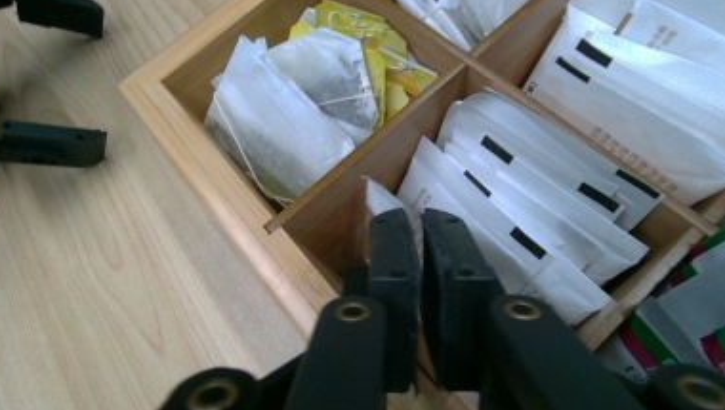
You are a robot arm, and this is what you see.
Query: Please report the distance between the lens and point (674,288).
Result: Looks like 8.0 cm.
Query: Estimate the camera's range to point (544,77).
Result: 11.1 cm.
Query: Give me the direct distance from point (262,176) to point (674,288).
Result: approx 11.4 cm
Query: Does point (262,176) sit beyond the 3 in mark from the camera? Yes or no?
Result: yes
